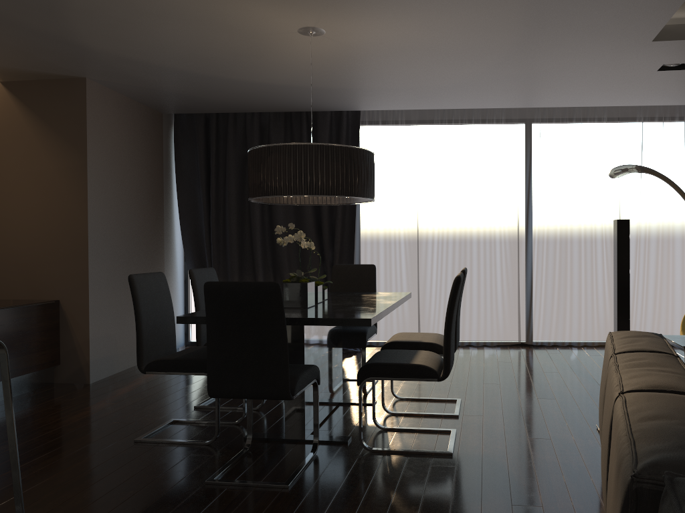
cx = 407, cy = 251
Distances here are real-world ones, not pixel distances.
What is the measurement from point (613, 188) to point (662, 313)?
1.46 m

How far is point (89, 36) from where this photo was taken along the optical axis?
151 inches

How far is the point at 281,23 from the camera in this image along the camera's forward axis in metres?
3.63

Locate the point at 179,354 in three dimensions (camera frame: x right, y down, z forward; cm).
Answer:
(-134, 61, 347)

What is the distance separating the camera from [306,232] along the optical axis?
6.31 metres

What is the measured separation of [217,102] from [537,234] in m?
3.57

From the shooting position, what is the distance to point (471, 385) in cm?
468

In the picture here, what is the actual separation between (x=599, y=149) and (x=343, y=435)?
4358 mm

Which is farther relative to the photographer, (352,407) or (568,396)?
(568,396)

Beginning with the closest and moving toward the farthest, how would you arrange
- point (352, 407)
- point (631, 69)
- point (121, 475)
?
point (121, 475), point (352, 407), point (631, 69)

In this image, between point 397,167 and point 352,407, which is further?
point 397,167

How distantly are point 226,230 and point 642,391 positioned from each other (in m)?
5.23

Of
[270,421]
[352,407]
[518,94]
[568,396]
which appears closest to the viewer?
[270,421]

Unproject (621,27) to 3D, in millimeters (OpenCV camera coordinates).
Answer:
(1359, -1417, 3734)

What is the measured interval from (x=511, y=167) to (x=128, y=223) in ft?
12.8

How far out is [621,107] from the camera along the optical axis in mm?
6367

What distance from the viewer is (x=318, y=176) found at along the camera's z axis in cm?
340

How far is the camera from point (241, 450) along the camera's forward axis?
319 centimetres

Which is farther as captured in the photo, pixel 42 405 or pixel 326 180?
pixel 42 405

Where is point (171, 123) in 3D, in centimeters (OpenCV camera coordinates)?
(-253, -136, 632)

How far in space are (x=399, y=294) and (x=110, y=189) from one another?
9.11 ft

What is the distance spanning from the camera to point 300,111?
247 inches

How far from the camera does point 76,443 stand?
336cm
